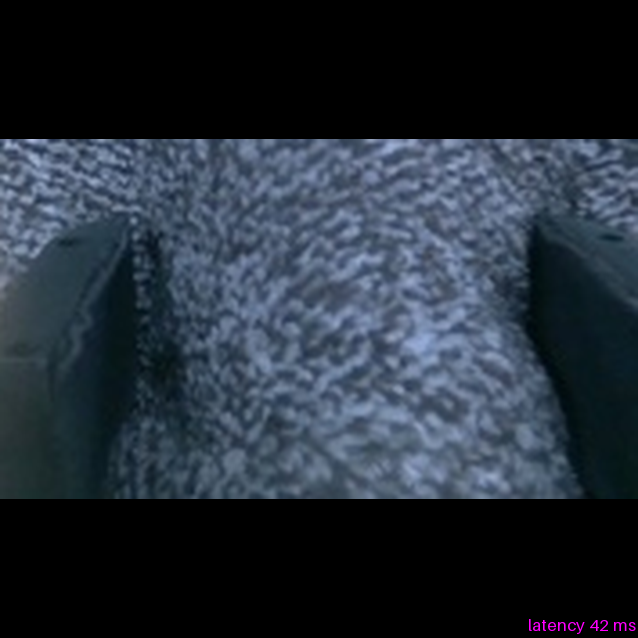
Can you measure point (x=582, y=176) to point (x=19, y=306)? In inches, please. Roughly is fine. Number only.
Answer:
3
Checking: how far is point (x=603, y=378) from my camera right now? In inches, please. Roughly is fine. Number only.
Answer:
3
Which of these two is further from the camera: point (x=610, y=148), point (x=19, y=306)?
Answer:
point (x=610, y=148)
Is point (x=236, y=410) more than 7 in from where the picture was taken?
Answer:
nope
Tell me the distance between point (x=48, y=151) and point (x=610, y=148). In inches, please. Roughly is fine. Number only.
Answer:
3
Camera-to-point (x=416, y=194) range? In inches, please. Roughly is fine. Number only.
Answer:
3
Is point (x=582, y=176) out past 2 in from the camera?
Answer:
yep
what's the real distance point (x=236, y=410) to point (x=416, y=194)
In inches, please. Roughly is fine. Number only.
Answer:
1
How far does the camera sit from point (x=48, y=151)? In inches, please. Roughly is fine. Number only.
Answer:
4
